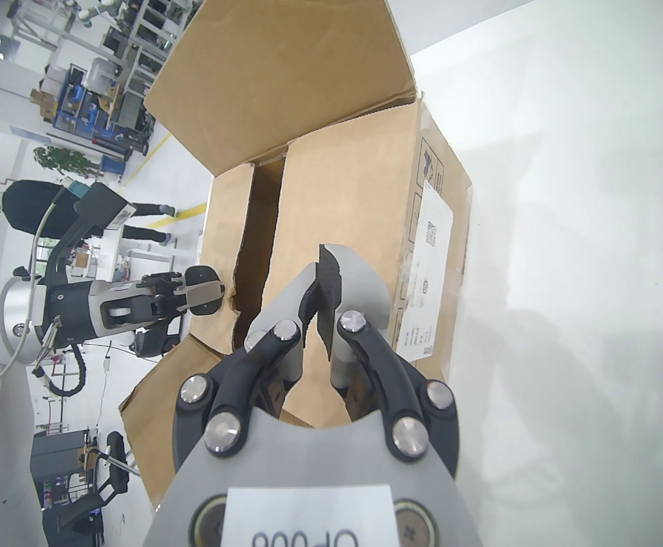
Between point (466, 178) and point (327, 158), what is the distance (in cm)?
14.5

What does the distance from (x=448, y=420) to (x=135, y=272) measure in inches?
168.54

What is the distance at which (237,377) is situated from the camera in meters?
0.070

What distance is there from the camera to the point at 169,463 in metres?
0.197

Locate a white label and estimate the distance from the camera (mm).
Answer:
(430, 270), 186 mm

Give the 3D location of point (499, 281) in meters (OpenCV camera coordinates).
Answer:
(0.173, 0.018, 0.241)

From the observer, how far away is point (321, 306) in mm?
113

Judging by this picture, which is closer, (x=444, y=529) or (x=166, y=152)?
(x=444, y=529)

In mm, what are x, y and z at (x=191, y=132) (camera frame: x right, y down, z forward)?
(-162, -159, 293)

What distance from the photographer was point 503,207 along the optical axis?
0.246 meters

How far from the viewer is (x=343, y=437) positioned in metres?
0.058

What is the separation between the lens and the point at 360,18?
0.133 m

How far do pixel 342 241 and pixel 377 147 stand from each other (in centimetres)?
6.7

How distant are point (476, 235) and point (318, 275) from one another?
0.222 m

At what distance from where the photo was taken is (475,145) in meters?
0.271

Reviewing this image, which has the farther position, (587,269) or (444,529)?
(587,269)

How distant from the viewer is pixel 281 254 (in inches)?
8.49

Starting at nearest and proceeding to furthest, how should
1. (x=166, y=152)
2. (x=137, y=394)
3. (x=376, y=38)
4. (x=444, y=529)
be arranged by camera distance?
(x=444, y=529) < (x=376, y=38) < (x=137, y=394) < (x=166, y=152)
